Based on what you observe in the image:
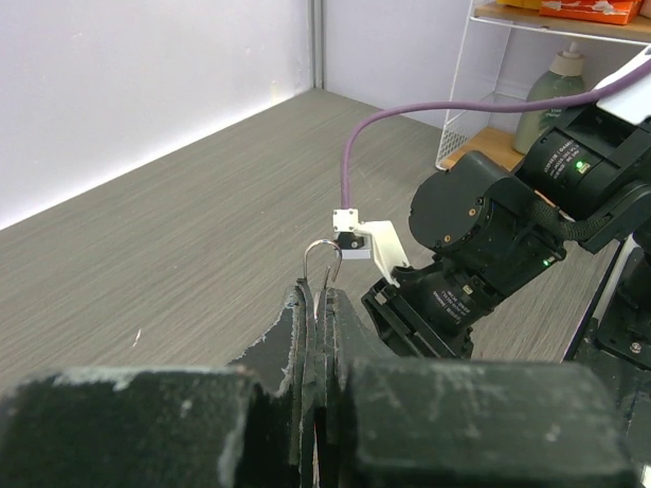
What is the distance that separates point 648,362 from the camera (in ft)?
1.377

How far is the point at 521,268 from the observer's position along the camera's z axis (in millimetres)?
285

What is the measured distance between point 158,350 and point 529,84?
0.726 m

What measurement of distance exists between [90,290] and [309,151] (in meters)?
0.432

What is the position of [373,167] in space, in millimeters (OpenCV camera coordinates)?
(83, -133, 725)

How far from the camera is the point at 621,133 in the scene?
10.08 inches

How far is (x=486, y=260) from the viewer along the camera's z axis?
26.7 centimetres

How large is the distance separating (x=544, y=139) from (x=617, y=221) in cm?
7.4

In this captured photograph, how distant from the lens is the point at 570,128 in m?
0.277

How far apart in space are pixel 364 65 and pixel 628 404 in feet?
2.571

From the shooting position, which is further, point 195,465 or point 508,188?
point 508,188

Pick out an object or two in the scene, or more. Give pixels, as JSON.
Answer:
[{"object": "keyring", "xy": [308, 268]}]

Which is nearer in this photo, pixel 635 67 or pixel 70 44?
pixel 635 67

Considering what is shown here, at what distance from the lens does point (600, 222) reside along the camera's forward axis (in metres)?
0.259

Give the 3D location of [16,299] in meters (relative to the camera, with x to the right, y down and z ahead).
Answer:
(-0.382, 0.068, 0.510)

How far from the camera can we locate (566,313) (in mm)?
478

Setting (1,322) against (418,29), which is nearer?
(1,322)

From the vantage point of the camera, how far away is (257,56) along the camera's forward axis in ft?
2.842
